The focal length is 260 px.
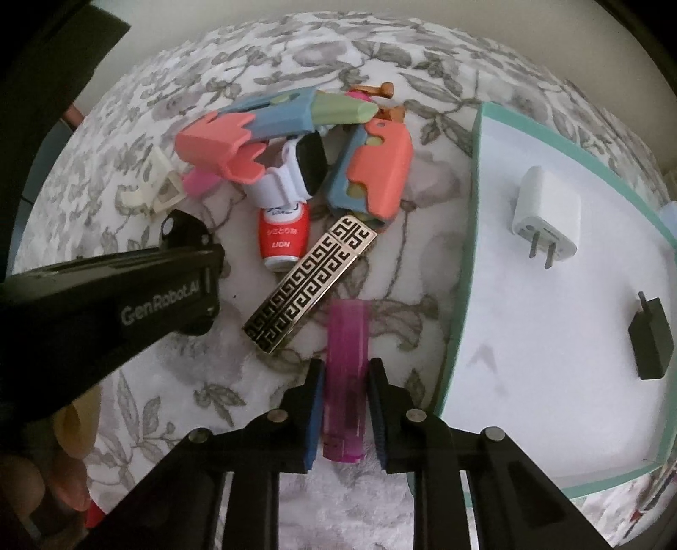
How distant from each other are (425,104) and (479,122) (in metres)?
0.063

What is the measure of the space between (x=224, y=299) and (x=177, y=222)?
53 mm

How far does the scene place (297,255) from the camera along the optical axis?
4.88 inches

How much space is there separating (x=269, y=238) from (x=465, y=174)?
0.127m

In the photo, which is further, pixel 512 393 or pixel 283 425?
pixel 512 393

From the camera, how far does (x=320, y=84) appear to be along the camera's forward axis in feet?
0.554

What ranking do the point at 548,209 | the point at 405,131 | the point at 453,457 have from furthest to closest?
the point at 405,131
the point at 548,209
the point at 453,457

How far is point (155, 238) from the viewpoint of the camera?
0.506 feet

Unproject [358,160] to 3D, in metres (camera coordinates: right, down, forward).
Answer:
(0.008, -0.074, 0.126)

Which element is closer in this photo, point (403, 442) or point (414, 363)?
point (403, 442)

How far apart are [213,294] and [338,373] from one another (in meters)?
0.067

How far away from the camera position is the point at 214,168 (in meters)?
0.087

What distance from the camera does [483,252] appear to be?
5.05 inches

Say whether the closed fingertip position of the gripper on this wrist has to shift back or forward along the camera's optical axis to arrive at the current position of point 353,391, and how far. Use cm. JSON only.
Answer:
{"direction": "back", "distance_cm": 1.9}

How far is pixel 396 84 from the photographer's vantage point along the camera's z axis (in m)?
0.162

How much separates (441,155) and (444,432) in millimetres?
160

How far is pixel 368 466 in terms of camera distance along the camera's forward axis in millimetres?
116

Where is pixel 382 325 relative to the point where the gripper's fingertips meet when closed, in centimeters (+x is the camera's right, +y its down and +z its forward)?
(1.9, -2.3, 0.0)

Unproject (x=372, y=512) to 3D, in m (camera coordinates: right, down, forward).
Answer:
(0.016, 0.120, 0.109)

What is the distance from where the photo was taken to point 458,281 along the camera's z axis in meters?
0.130

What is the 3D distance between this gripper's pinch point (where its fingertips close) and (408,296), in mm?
49

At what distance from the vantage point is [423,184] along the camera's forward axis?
142 mm

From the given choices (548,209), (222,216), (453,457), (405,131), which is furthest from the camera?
(222,216)

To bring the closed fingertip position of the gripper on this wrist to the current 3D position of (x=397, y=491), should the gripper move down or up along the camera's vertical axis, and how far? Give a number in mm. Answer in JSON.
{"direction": "down", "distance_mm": 68}

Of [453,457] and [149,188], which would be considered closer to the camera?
[453,457]

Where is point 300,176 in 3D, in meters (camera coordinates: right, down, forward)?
(-0.020, -0.058, 0.114)

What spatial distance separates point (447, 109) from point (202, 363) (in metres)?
0.250
